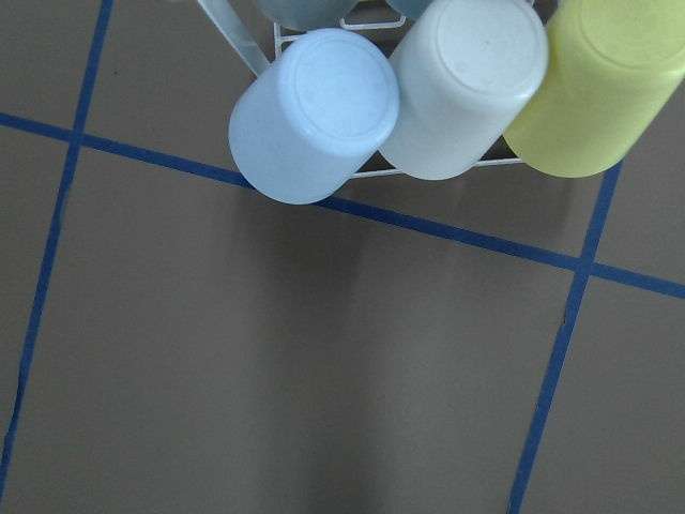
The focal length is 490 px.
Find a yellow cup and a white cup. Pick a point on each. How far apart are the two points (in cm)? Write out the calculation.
Yellow cup: at (599, 85), depth ≈ 20.4 cm
White cup: at (466, 85), depth ≈ 20.3 cm
Gap in the image plane ≈ 5.6 cm
Depth gap = 20.4 − 20.3 = 0.1 cm
Total distance = √(gap in the image plane² + depth gap²) = √(5.6² + 0.1²) = 5.6 cm
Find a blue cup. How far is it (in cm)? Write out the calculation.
Location: (316, 112)
Edges: (266, 68), (362, 164)
Size in pixels = √((362 − 266)² + (164 − 68)²) = 136 px
Physical size ≈ 6.0 cm
Distance from the camera = focal length × physical size / size in pixels = 490 × 6.0 / 136 = 21.6 cm
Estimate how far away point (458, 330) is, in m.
0.366
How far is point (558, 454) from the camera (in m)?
0.362
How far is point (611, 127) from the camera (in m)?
0.223
